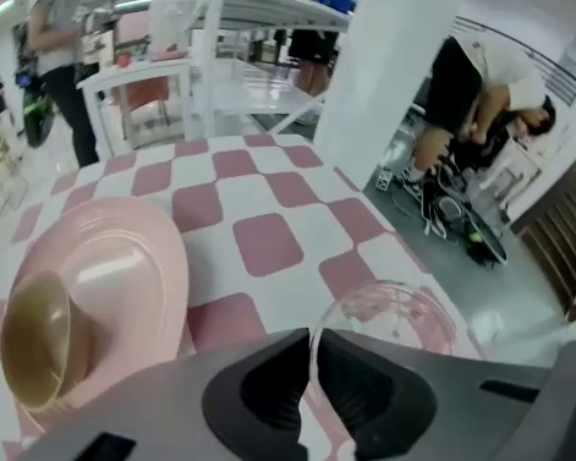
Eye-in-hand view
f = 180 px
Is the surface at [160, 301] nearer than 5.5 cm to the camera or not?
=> No.
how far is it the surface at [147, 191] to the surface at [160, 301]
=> They're about 14.7 cm apart.
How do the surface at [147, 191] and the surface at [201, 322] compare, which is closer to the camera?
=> Pretty sure it's the surface at [201, 322].
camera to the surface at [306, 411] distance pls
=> About 11.3 cm from the camera.
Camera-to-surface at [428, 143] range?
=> About 85.7 cm from the camera.
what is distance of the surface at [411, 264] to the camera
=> Its depth is about 19.8 cm.
